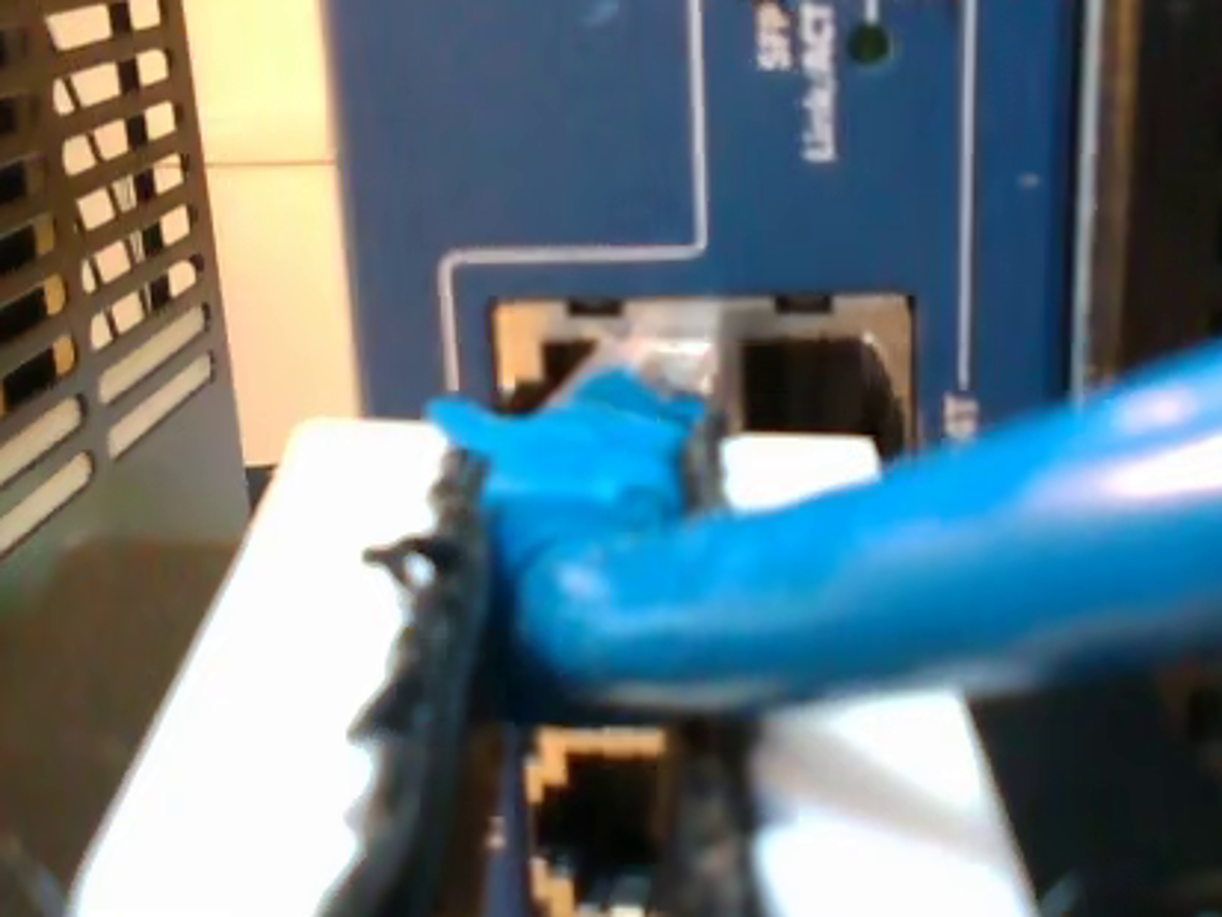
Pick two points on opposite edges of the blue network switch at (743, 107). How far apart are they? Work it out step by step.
Actual span ~ 4.5 cm
Opposite edges: (338, 107), (1072, 107)
Apparent span = 1072 - 338 = 734 px
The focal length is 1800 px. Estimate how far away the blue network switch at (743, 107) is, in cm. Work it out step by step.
Depth = focal length * actual span / apparent span = 1800 * 4.5 / 734 = 11.0 cm
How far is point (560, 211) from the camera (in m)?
0.113
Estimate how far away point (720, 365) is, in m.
0.116
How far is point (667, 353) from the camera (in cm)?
11.6
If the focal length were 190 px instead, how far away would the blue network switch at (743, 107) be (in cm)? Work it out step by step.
Depth = focal length * actual span / apparent span = 190 * 4.5 / 734 = 1.2 cm
